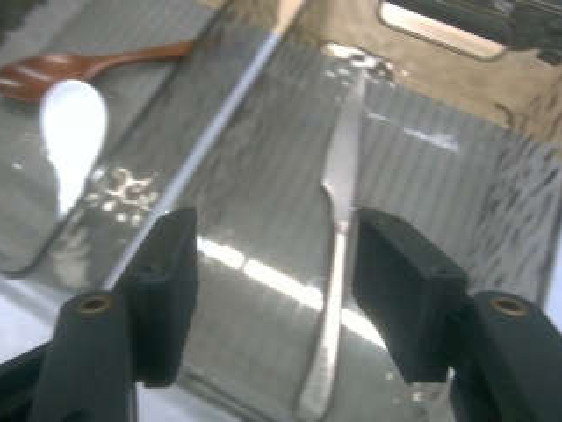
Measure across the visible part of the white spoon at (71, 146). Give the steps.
Actual size ≈ 3.6 cm
Opposite edges: (47, 152), (102, 140)
Size in the image = √((102 − 47)² + (152 − 140)²) = 56 px
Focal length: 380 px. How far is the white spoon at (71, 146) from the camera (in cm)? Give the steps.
Distance from the camera = focal length × actual size ÷ size in the image = 380 × 3.6 ÷ 56 = 24.4 cm
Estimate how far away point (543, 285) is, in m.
0.154
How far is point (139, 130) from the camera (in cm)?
18.8
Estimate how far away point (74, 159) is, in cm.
24.6
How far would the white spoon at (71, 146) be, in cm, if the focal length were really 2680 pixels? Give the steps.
Distance from the camera = focal length × actual size ÷ size in the image = 2680 × 3.6 ÷ 56 = 172.3 cm
